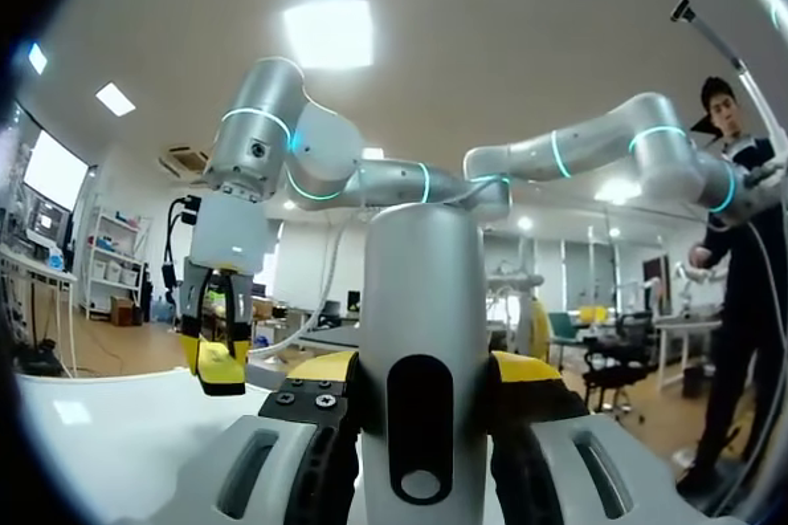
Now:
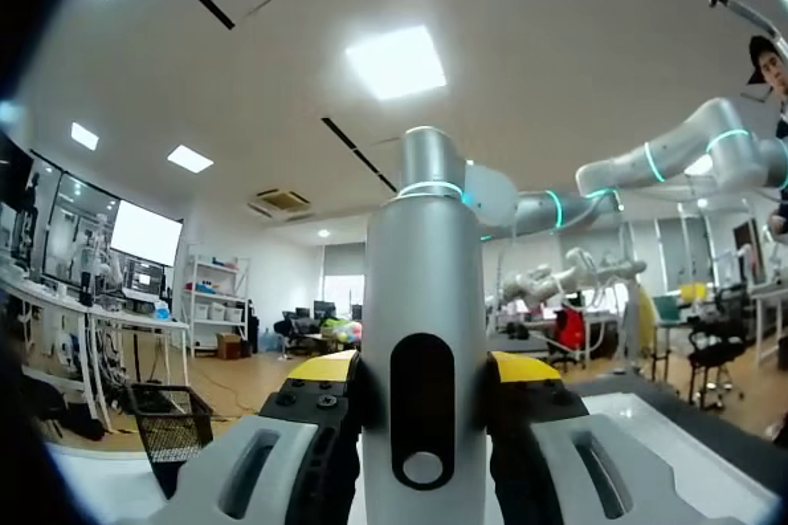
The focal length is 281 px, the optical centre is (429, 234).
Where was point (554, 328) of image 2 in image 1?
hidden
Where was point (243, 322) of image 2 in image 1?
[137, 287]
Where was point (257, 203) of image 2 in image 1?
[168, 159]
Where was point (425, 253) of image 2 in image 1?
moved
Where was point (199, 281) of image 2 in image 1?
[100, 236]
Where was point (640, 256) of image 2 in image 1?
[540, 271]
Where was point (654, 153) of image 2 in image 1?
[562, 142]
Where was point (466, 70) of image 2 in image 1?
[396, 55]
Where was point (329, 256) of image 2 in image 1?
hidden
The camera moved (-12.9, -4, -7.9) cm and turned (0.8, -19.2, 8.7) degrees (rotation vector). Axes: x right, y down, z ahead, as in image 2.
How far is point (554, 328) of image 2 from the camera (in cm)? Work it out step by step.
Same point in image 1: hidden, so can't triangulate
Depth ~ 365.7 cm
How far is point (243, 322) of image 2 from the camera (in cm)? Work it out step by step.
Same point in image 1: (137, 287)
Lens distortion: too large to triangulate
Depth ~ 382.4 cm
